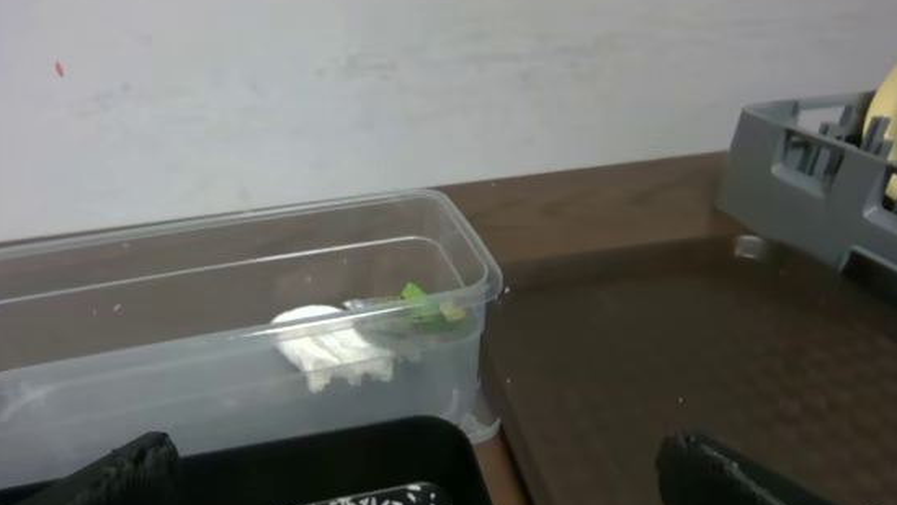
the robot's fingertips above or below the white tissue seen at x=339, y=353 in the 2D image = below
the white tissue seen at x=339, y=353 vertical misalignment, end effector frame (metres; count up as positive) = -0.078
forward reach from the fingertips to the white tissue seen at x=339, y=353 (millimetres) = 145
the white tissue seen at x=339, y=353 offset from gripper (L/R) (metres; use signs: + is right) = -0.038
